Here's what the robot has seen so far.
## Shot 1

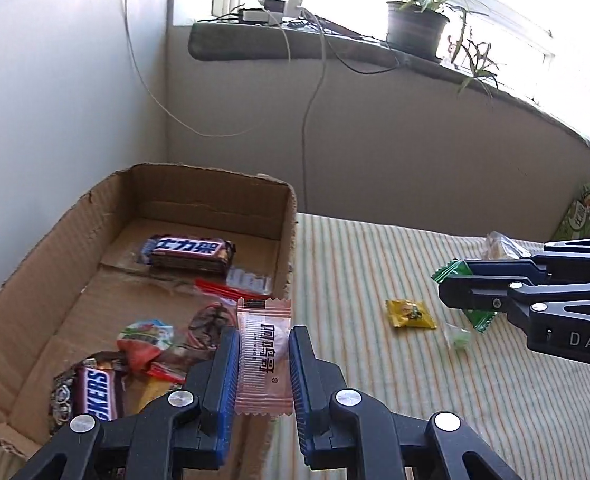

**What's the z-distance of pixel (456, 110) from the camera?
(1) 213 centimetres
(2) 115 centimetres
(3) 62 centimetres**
(3)

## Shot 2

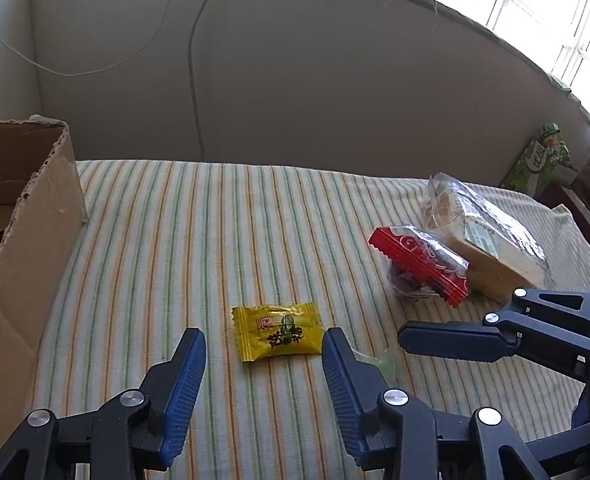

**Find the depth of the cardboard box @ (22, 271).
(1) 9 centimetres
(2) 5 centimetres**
(1)

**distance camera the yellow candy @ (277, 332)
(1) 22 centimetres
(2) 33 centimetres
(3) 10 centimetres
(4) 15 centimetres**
(4)

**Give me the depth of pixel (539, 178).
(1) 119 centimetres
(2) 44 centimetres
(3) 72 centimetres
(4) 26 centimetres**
(3)

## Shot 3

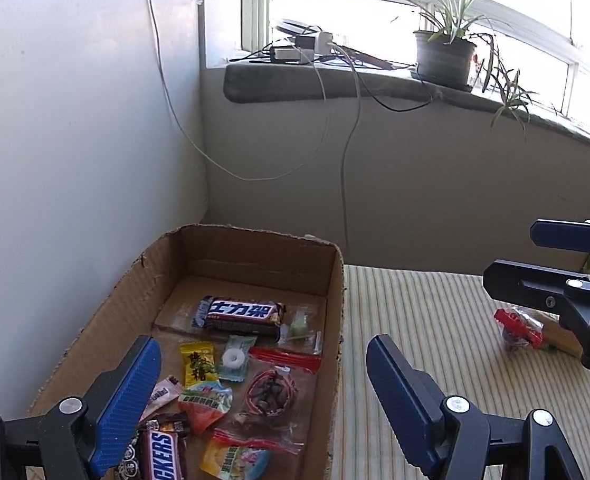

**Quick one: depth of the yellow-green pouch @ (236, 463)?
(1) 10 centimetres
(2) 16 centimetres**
(2)

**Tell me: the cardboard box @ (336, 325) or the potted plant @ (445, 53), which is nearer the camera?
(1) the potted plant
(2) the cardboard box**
(2)

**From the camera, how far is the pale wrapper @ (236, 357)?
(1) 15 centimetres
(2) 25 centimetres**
(2)

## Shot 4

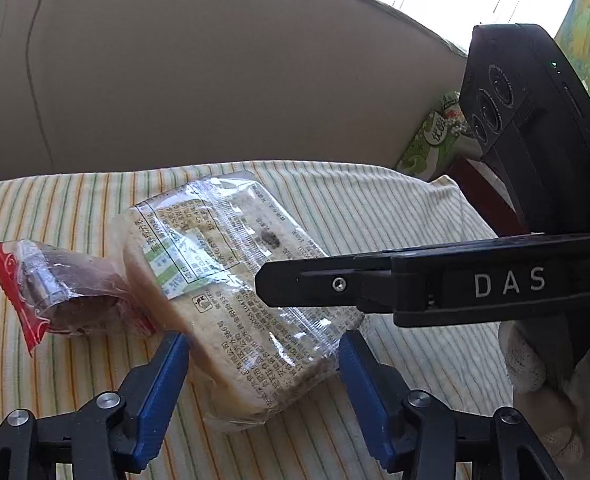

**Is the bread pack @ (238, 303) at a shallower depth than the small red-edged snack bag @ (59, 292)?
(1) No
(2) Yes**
(1)

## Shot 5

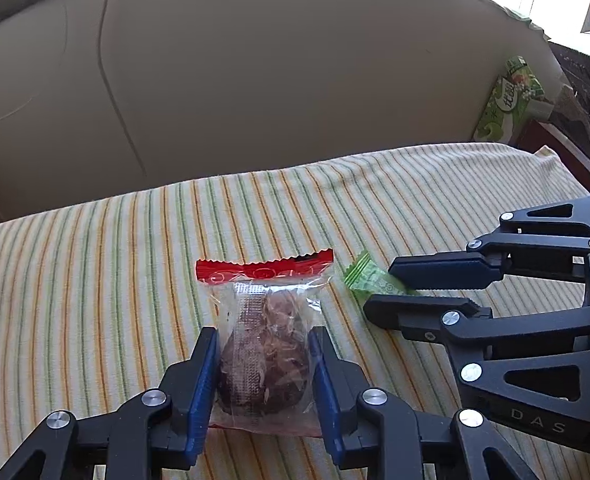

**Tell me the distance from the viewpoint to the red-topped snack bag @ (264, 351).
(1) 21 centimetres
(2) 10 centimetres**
(2)

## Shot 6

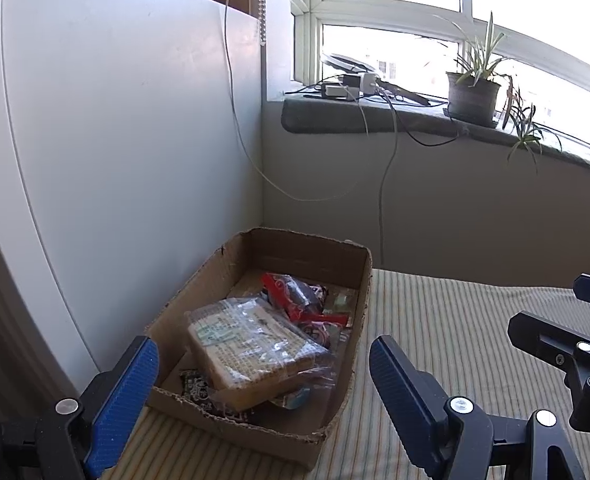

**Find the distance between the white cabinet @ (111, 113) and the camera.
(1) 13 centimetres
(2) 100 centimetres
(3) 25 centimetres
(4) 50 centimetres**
(3)

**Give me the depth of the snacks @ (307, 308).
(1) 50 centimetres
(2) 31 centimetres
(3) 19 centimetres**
(2)

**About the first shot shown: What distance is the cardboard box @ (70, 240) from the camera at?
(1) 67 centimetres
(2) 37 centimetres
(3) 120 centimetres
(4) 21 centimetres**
(4)

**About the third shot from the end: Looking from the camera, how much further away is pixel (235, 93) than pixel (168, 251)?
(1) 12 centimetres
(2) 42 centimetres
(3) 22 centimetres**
(2)

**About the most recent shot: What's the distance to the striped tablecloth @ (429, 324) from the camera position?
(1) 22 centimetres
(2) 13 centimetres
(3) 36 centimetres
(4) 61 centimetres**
(3)

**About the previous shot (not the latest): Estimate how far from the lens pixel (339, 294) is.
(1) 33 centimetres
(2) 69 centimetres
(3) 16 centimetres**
(3)

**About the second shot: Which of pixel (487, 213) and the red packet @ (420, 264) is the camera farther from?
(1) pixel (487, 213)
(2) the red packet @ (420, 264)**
(1)

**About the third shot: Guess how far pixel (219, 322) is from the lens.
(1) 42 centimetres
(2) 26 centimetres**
(2)

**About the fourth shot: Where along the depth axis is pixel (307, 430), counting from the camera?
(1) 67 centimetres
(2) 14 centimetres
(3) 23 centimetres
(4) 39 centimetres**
(2)

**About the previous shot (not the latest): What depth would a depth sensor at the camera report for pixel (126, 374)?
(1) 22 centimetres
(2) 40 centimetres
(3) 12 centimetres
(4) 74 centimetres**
(3)

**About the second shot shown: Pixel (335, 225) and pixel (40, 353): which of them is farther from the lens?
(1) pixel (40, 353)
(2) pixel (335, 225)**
(2)

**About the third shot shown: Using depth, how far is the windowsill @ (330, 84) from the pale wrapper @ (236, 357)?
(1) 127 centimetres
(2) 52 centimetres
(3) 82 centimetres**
(2)

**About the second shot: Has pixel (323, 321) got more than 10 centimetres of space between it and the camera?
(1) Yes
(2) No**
(1)

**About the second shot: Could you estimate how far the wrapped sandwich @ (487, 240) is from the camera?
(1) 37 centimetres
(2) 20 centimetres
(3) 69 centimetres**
(2)

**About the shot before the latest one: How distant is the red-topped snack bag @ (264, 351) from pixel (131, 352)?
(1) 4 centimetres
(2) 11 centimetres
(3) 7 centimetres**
(3)

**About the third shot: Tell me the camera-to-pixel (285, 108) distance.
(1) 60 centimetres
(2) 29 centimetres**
(1)

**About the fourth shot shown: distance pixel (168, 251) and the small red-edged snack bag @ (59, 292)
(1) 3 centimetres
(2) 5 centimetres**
(2)

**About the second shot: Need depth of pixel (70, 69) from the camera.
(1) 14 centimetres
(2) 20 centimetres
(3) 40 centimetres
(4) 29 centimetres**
(3)

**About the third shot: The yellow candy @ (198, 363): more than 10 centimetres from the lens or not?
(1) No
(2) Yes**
(2)

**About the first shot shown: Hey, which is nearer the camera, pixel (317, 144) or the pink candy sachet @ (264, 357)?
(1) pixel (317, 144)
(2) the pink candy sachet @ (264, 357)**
(2)

